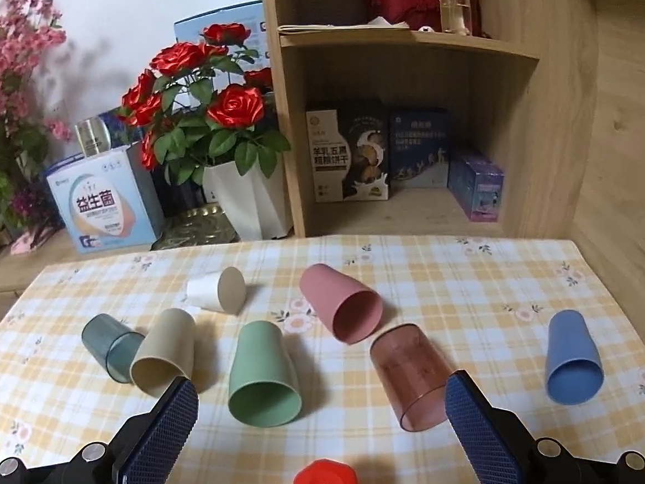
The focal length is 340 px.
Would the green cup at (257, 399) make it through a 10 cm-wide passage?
Yes.
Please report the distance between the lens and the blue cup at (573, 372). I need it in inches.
The blue cup at (573, 372) sits about 12.6 in away.
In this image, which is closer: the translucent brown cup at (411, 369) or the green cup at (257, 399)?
Should be the translucent brown cup.
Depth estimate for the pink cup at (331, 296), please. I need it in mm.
The camera is 389 mm from the pink cup at (331, 296).
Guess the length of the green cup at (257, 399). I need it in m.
Maybe 0.115 m.
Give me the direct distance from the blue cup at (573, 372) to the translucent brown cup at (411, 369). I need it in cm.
It comes to 22.6 cm.
